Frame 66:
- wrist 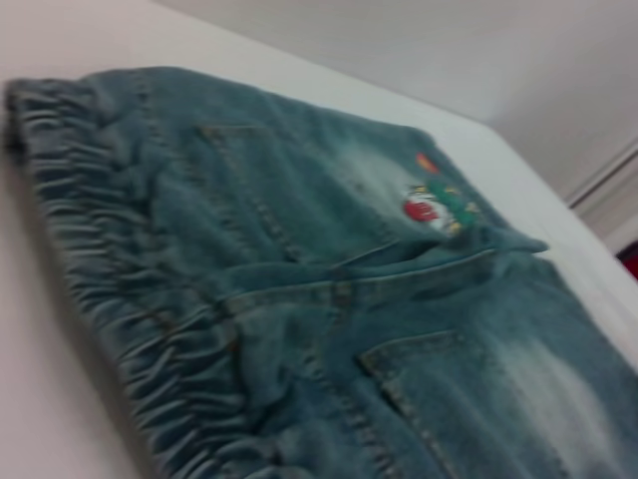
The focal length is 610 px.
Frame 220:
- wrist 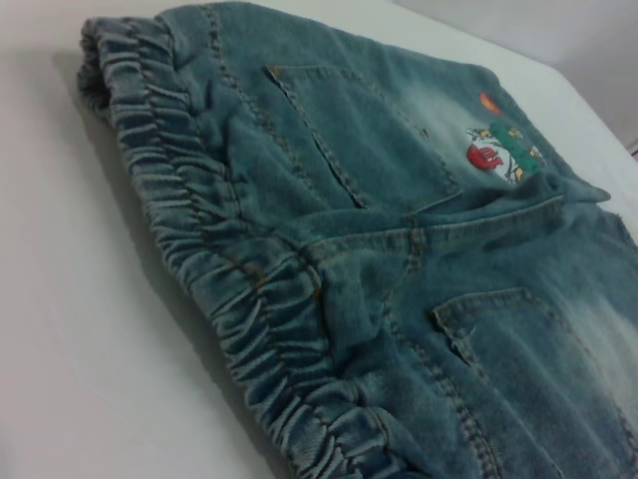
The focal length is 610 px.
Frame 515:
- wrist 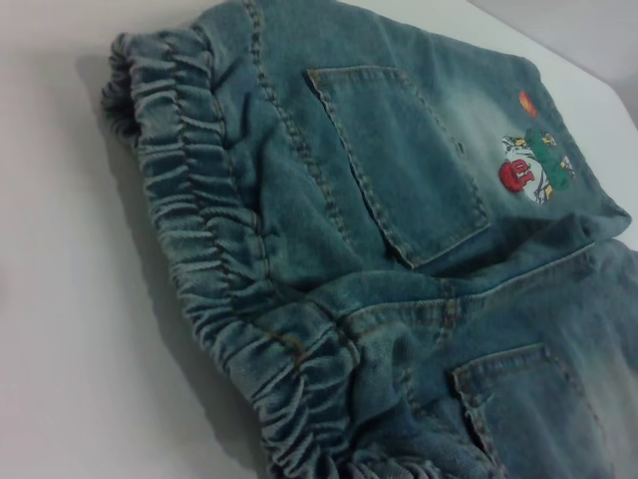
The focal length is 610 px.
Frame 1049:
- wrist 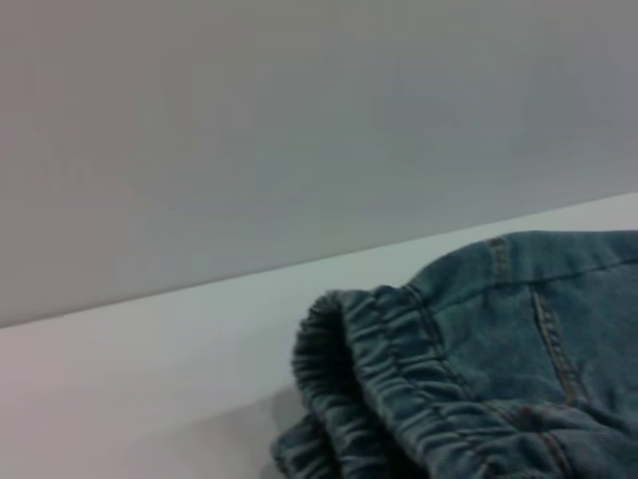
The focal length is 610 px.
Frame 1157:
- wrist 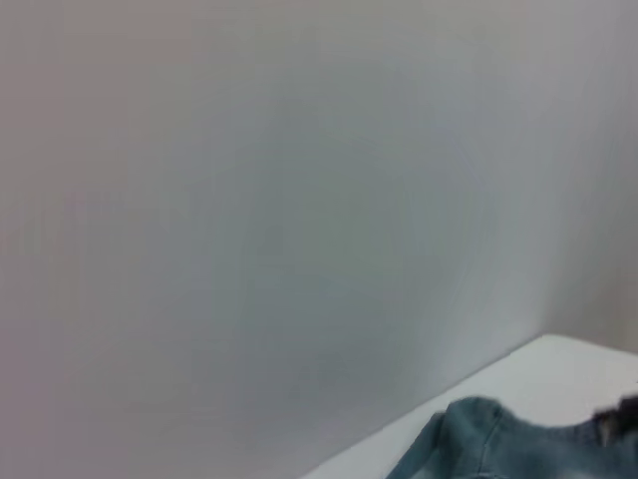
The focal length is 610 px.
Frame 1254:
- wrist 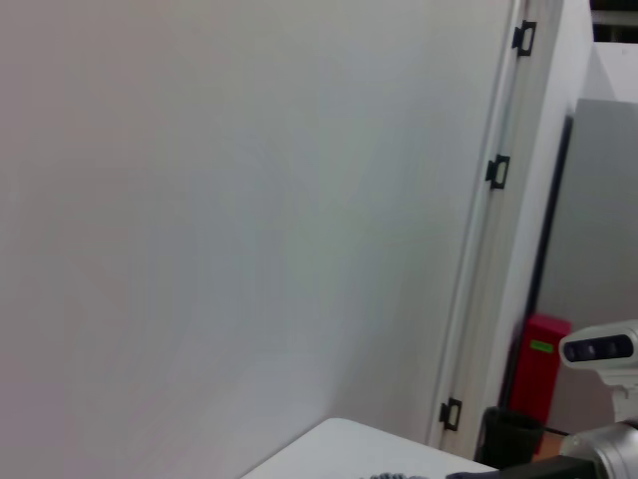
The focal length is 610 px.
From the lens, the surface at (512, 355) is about 257.3 cm away.
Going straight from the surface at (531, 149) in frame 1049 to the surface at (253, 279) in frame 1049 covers 24.1 cm.
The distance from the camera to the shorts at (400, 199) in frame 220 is 40.1 cm.
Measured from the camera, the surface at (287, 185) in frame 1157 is 41.0 cm away.
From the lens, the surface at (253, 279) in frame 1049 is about 38.9 cm away.
